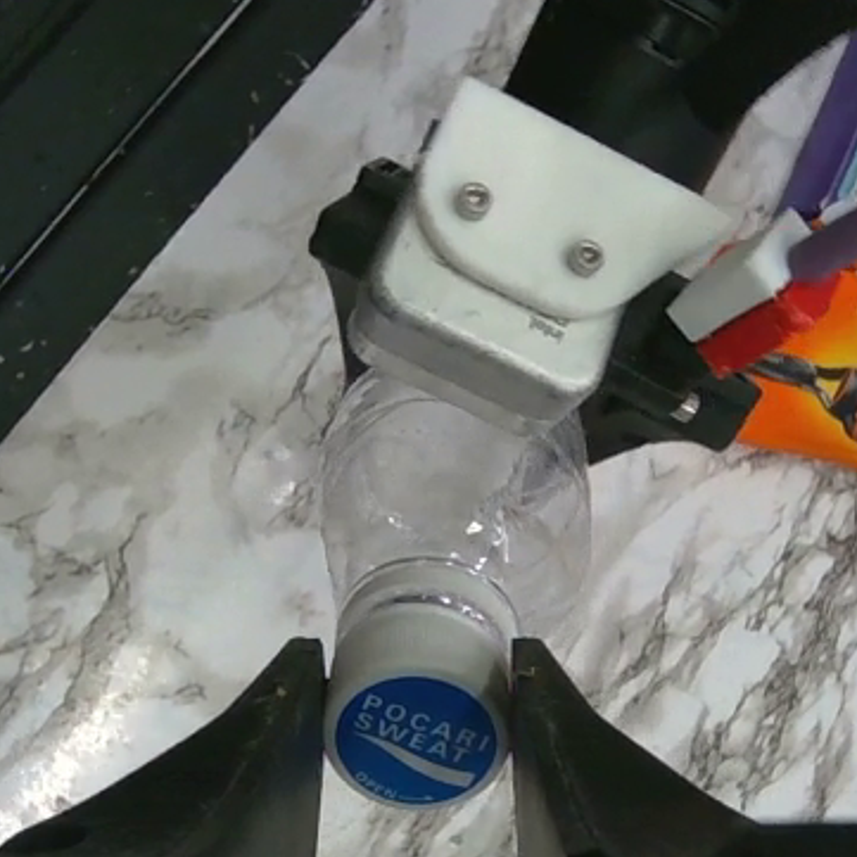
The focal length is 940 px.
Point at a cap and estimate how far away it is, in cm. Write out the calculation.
Location: (416, 734)
Opposite edges: (412, 808), (426, 564)
Size in the image = √((426 − 412)² + (808 − 564)²) = 244 px
Actual size ≈ 3.7 cm
Distance = focal length × actual size / size in the image = 940 × 3.7 / 244 = 14.3 cm
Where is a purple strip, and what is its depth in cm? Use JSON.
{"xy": [848, 100], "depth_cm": 48.3}
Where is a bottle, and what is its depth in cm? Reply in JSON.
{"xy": [454, 516], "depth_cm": 16.3}
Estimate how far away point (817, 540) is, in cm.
52.7
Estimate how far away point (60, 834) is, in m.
0.074
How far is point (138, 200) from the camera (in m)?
0.385
